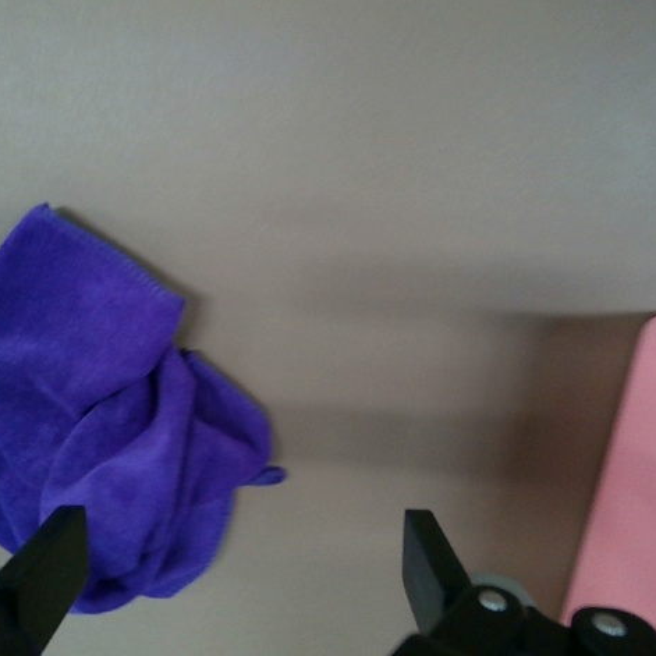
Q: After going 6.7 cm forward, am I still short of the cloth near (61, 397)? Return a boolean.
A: True
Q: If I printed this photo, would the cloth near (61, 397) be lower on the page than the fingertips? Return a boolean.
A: False
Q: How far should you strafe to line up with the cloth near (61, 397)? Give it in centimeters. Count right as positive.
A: -10.9
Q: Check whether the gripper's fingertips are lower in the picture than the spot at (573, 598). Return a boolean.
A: False
